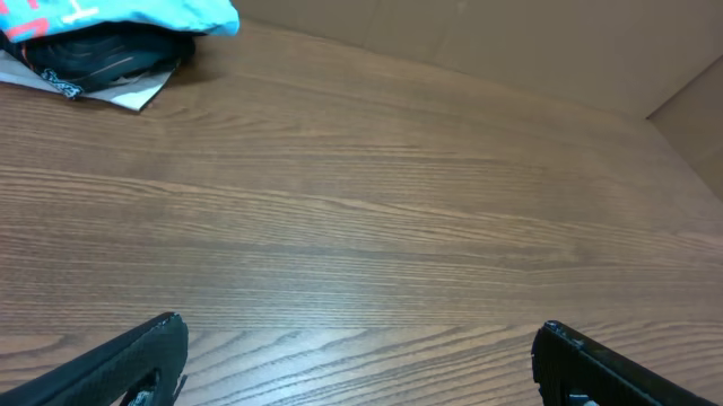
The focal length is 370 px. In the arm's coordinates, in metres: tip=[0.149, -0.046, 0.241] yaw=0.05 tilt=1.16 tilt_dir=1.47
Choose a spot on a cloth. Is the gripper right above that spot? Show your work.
Cloth: at (94, 58)
Where the gripper would land: below the picture
Gap right in the picture ≈ -0.228 m
Gap up in the picture ≈ 0.319 m
Picture right, in the arm's axes = (cos(yaw), sin(yaw)) = (cos(0.05), sin(0.05)) = (0.999, 0.050)
Picture up, in the arm's axes = (-sin(yaw), cos(yaw)) = (-0.050, 0.999)
Move = gap right * picture right + gap up * picture up = -0.228 * (0.999, 0.050) + 0.319 * (-0.050, 0.999) = (-0.244, 0.307) m
New position = tip + move = (0.149, -0.046) + (-0.244, 0.307) = (-0.095, 0.261) m
Length of the move = sqrt((-0.244)^2 + 0.307^2) = 0.392 m
Lined up (within 0.02 m)? 0.392 >= 0.02, so no
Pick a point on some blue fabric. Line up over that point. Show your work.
Blue fabric: at (34, 18)
Where the gripper would land: below the picture
Gap right in the picture ≈ -0.267 m
Gap up in the picture ≈ 0.309 m
Picture right, in the arm's axes = (cos(yaw), sin(yaw)) = (cos(0.05), sin(0.05)) = (0.999, 0.050)
Picture up, in the arm's axes = (-sin(yaw), cos(yaw)) = (-0.050, 0.999)
Move = gap right * picture right + gap up * picture up = -0.267 * (0.999, 0.050) + 0.309 * (-0.050, 0.999) = (-0.282, 0.295) m
New position = tip + move = (0.149, -0.046) + (-0.282, 0.295) = (-0.133, 0.249) m
Length of the move = sqrt((-0.282)^2 + 0.295^2) = 0.408 m
Lined up before the move (within 0.02 m)? 0.408 >= 0.02, so no
